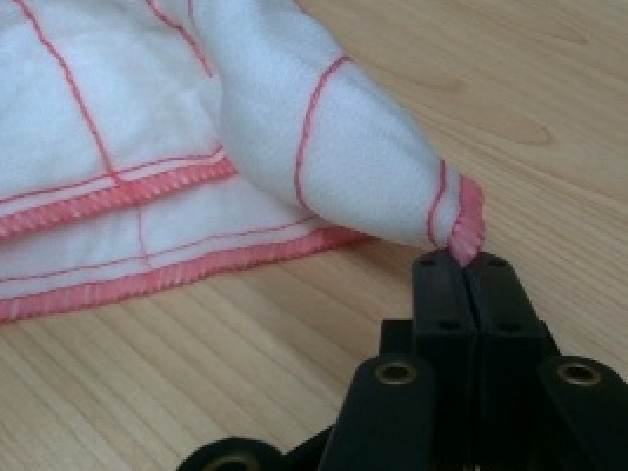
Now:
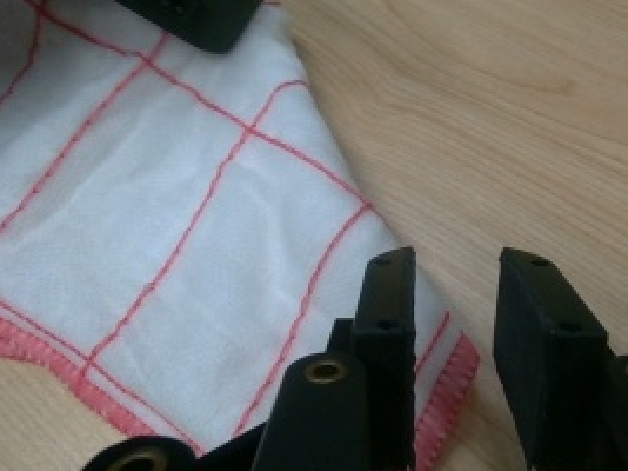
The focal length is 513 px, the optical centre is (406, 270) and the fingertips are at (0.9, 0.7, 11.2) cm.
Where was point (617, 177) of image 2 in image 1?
[495, 164]
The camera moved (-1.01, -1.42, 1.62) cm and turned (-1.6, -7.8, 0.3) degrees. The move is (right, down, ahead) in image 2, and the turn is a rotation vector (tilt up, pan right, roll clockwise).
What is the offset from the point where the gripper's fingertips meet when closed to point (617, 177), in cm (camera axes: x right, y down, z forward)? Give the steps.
Same point in image 1: (495, 164)
Lens distortion: small
Without the rotation = (495, 164) rotated by (1.6, 7.8, -0.3) degrees = (569, 144)
Shift in x = 569 - 617 = -48 px
Pixels from centre = 569 - 406 = 163 px
Depth = (focal length * move right - pixels from centre * move ahead) / shift = (513 * (-1.01) - 163 * 1.62) / (-48) = (-518.13 - 264.06) / (-48) = -782.19 / (-48) = 16.3 cm
Right of the camera = (x - centre x) * depth / focal length = (617 - 406) * 16.3 / 513 = 6.7 cm
Down from the camera = (y - centre y) * depth / focal length = (177 - 270) * 16.3 / 513 = -3.0 cm
From the fingertips = (right, down, depth) - fingertips = (6.7, -3.0, 16.3) - (0.9, 0.7, 11.2) = (5.8, -3.7, 5.1) cm
If I closed now, would that point be between the fingertips? no
